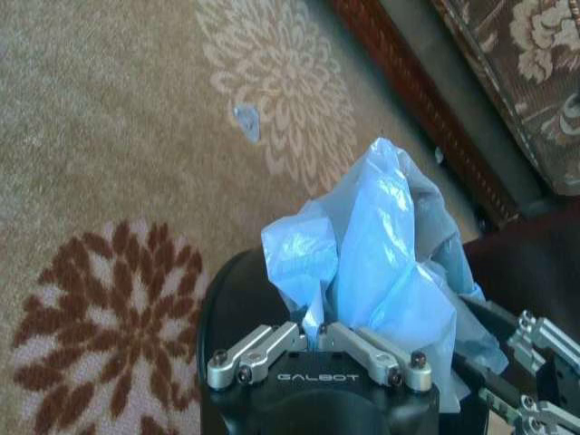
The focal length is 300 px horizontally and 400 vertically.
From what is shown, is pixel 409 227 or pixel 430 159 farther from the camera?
pixel 430 159

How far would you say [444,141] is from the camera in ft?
3.021

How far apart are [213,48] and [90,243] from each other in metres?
0.331

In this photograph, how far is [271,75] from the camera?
614mm

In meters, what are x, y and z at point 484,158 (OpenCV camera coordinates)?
(0.631, -0.155, 0.974)

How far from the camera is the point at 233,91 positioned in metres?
0.533

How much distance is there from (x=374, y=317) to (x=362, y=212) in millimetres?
55

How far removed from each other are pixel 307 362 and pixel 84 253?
0.999 ft

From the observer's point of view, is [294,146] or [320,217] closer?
[320,217]

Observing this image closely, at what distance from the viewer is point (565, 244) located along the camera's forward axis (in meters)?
0.552

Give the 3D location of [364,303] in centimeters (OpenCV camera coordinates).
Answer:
(4.6, 4.1, 19.3)

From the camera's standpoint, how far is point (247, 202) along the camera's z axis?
0.490 metres

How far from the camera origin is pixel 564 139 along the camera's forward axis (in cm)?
78.5

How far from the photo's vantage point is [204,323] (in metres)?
0.367

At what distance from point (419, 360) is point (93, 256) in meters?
0.347

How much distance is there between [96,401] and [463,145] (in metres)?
1.024

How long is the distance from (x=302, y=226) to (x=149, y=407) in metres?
0.243

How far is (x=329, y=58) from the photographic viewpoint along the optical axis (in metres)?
0.790

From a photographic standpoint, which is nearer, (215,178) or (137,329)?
(137,329)

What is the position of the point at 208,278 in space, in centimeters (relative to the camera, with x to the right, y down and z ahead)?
(-11.8, 6.1, 41.2)

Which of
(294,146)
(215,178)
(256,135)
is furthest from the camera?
(294,146)

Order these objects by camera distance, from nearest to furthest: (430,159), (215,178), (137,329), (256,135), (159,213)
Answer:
(137,329)
(159,213)
(215,178)
(256,135)
(430,159)

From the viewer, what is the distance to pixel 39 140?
0.325 metres
